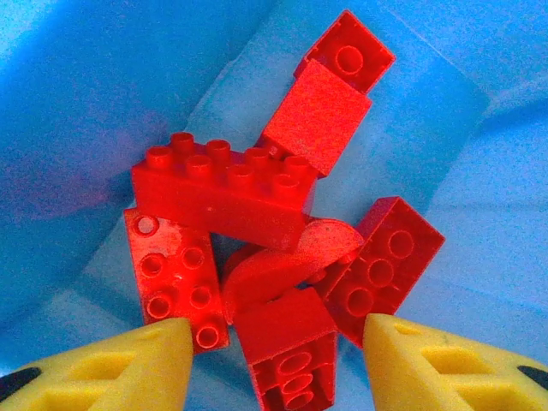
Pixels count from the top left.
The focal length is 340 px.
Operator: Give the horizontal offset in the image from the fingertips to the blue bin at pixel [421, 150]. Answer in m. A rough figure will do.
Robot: 0.08 metres to the right.
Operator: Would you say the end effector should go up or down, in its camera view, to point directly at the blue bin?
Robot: Up.
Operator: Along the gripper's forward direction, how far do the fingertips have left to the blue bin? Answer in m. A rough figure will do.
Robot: 0.10 metres.
